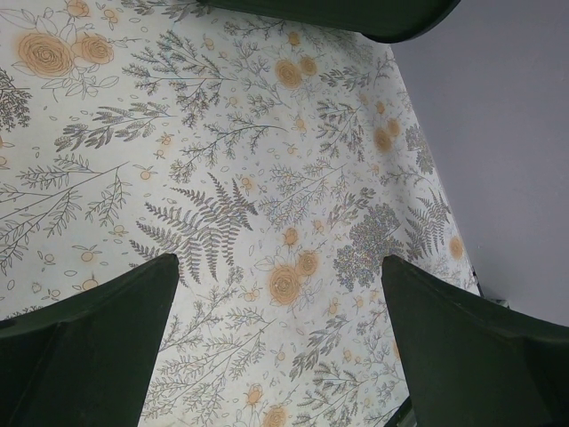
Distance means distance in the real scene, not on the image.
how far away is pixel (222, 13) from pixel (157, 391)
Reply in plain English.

Straight-line distance, pixel (157, 391) to pixel (222, 13): 407 millimeters.

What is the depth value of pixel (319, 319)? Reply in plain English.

Measured from the camera, pixel (319, 319) is 415 millimeters away.

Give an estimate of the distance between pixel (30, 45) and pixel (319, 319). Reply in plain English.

Measured in 3D, the distance from pixel (30, 45) to pixel (319, 319) is 391 millimeters.

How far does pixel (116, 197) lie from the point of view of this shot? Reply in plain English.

The scene depth at pixel (116, 197) is 309 millimeters.

